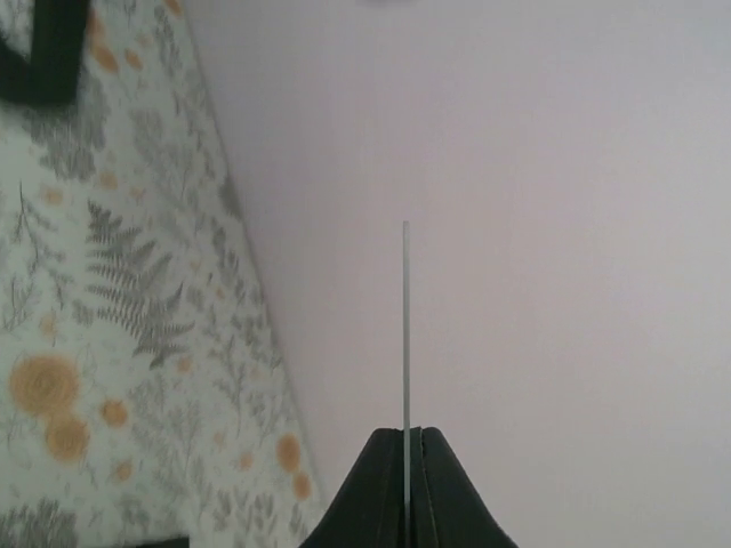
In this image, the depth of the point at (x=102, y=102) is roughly 49 centimeters.
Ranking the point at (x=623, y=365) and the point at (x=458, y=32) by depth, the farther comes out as the point at (x=458, y=32).
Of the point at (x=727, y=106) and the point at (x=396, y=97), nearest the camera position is the point at (x=727, y=106).
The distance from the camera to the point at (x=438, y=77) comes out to 50 centimeters.
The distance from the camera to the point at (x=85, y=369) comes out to 39 centimeters.
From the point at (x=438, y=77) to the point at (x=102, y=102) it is 33 centimeters.
